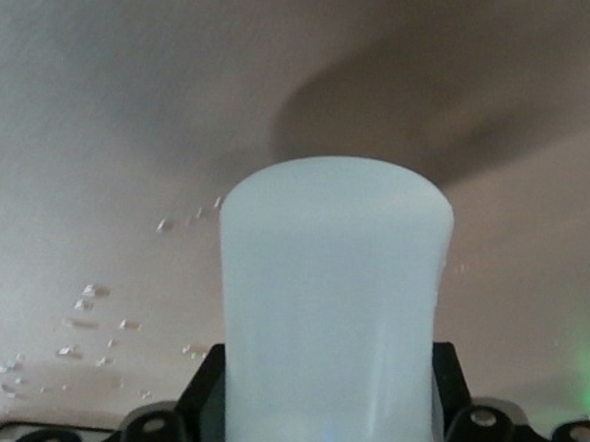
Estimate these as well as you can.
**Looking at this frame, how far are the fingertips from the bottle near x=336, y=251? Tell me briefly.**
Distance from the claw tips to the bottle near x=336, y=251 is estimated at 0.054 metres.

